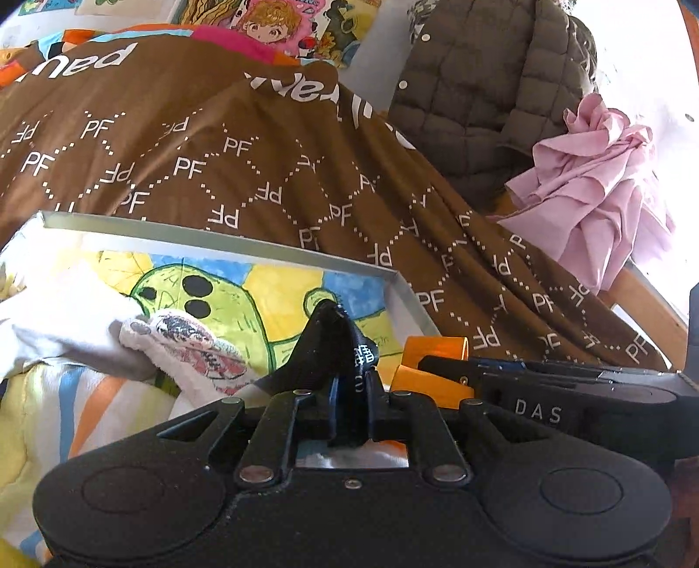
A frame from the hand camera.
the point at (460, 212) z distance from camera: 396 mm.
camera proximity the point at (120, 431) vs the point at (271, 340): The point at (120, 431).
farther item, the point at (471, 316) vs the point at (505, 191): The point at (505, 191).
